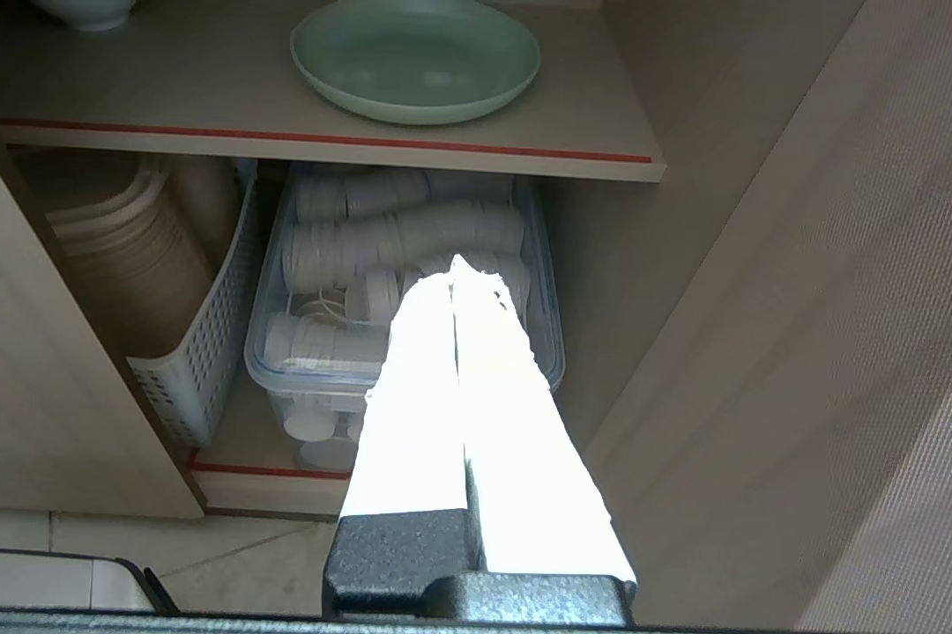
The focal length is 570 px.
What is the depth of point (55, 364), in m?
0.434
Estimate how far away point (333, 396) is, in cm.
53.6
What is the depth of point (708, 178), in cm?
36.0
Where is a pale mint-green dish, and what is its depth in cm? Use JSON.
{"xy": [415, 57], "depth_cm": 49.4}
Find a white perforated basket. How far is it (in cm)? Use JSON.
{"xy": [191, 379], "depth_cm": 61.2}
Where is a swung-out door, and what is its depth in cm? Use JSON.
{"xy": [826, 352], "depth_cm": 25.8}
